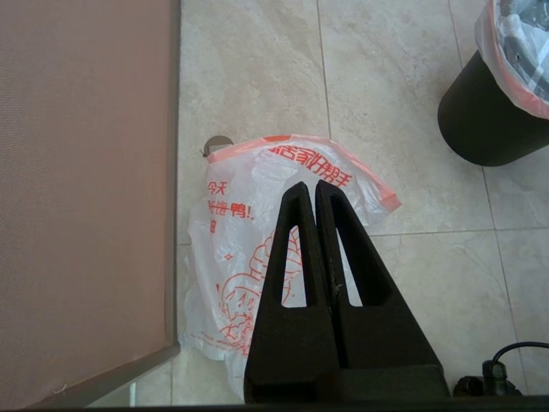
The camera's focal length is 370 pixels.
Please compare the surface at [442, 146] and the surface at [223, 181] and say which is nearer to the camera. The surface at [223, 181]
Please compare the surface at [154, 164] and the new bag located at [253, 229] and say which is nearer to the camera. The new bag located at [253, 229]
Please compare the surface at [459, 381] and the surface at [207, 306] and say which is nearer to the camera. The surface at [207, 306]
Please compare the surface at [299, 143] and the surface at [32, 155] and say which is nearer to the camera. The surface at [32, 155]
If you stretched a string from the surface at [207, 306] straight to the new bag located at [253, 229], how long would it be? Around 5 inches
